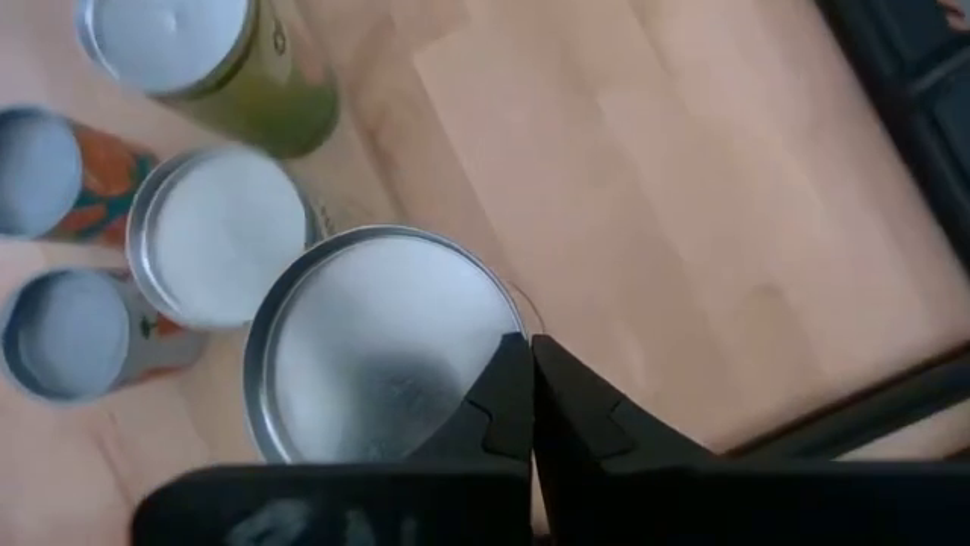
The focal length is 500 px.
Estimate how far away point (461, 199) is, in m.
0.32
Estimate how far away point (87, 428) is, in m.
0.33
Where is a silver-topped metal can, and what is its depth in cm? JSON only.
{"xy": [385, 317], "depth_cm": 12.5}
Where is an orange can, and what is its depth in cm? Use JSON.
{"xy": [76, 169], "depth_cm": 22.9}
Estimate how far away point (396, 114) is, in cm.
32.1
